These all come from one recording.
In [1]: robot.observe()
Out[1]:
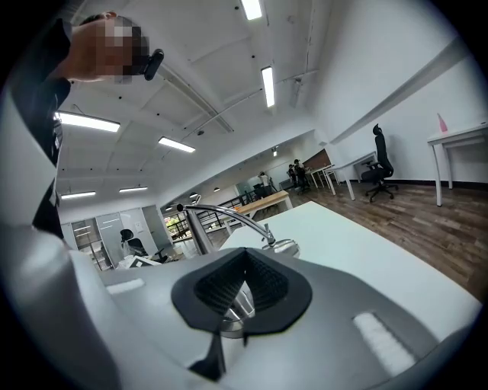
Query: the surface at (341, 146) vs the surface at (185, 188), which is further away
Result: the surface at (185, 188)
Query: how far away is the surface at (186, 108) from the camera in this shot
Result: 2.33 meters
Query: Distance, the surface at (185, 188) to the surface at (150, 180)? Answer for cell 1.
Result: 2.32 meters
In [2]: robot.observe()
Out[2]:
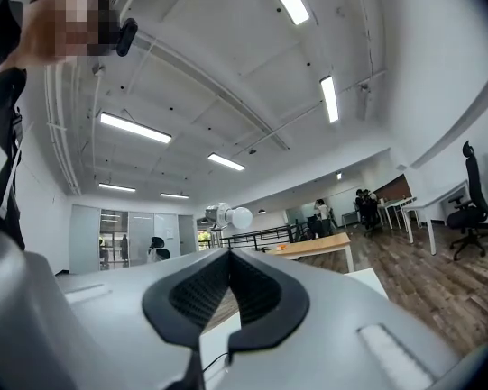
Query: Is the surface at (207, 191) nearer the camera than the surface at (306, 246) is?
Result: no
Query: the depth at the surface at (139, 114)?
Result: 2.07 meters
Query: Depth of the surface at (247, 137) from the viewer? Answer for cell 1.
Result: 3.89 meters
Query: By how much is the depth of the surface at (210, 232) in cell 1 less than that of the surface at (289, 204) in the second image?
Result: 0.75 meters
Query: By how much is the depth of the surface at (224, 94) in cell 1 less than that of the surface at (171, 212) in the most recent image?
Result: 3.42 meters
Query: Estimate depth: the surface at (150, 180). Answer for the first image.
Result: 4.96 meters
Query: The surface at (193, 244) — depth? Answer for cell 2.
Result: 5.69 meters
